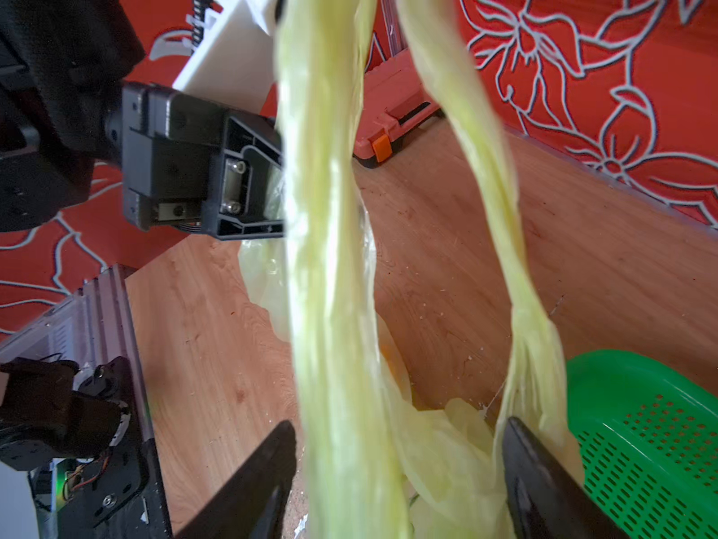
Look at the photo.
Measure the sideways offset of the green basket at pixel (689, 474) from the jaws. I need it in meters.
0.257 meters right

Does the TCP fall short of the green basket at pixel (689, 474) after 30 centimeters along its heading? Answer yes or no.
no

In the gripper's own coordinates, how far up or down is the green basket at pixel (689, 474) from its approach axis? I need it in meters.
0.190 meters down

